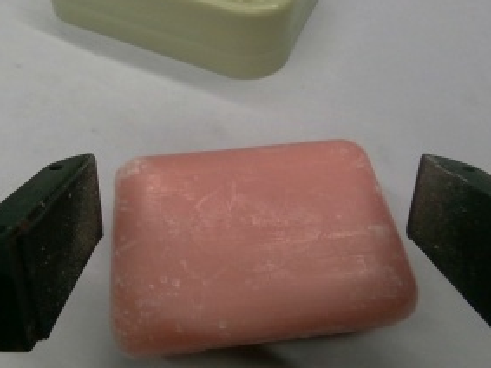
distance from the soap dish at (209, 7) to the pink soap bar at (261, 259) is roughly 0.097 m
